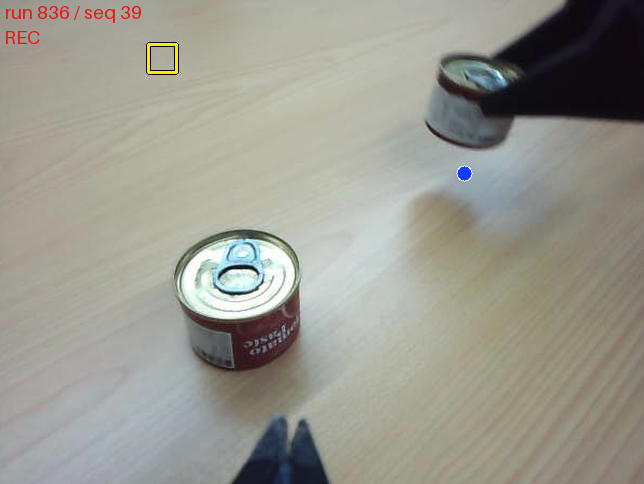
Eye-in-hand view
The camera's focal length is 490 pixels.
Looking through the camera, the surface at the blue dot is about 34 cm away.
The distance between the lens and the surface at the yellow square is 47 cm.
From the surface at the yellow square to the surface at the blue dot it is 31 cm.
